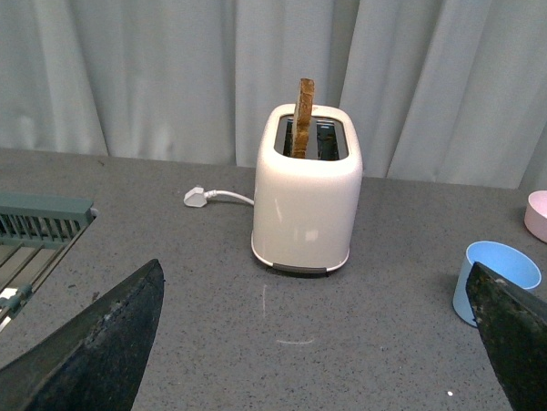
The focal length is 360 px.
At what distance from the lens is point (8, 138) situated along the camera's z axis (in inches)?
30.33

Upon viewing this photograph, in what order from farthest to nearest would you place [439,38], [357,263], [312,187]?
[439,38] → [357,263] → [312,187]

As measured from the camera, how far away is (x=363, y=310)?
44.6 cm

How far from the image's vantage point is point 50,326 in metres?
0.410

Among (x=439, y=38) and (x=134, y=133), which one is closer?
(x=439, y=38)

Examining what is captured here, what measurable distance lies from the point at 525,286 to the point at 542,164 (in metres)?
0.416

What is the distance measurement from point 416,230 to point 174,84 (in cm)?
50.0

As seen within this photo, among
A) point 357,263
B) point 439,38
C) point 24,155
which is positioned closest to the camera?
point 357,263

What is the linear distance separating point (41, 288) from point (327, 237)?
0.365 m

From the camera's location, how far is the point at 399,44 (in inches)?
23.23

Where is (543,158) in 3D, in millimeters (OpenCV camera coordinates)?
(519, -91, 684)

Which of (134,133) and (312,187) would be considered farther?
(134,133)

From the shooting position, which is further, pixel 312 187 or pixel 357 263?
pixel 357 263

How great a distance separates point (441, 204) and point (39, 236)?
2.329 feet

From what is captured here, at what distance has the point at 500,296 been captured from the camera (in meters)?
0.084

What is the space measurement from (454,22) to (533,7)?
4.77 inches

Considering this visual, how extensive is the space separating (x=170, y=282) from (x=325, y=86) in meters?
0.417

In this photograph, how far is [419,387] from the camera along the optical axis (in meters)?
0.364

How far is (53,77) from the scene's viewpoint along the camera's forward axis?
678 mm

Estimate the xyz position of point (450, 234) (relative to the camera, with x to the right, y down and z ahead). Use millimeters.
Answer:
(288, 47, 585)

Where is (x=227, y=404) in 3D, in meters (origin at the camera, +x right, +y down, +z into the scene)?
(-0.043, 0.189, 0.345)

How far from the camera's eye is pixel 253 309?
44.1cm

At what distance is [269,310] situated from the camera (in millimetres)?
441
